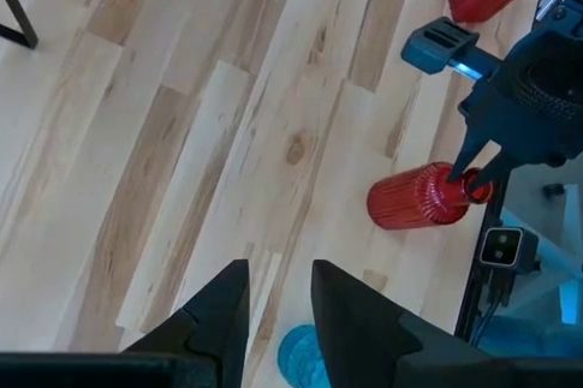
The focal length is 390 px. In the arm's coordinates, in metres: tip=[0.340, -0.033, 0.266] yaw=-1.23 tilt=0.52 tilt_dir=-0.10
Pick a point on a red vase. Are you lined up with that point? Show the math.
Red vase: at (414, 200)
Going straight down, the gripper lands at: (192, 263)
Gap right in the picture: about 0.189 m
Gap up in the picture: about 0.056 m
Picture right, in the arm's axes = (cos(yaw), sin(yaw)) = (cos(-1.23), sin(-1.23)) = (0.334, -0.942)
Picture up, in the arm's axes = (-sin(yaw), cos(yaw)) = (0.942, 0.334)
Move = gap right * picture right + gap up * picture up = 0.189 * (0.334, -0.942) + 0.056 * (0.942, 0.334) = (0.116, -0.159) m
New position = tip + move = (0.340, -0.033) + (0.116, -0.159) = (0.456, -0.192) m
Length of the move = sqrt(0.116^2 + (-0.159)^2) = 0.197 m
Lined up (within 0.02 m)? 0.197 >= 0.02, so no
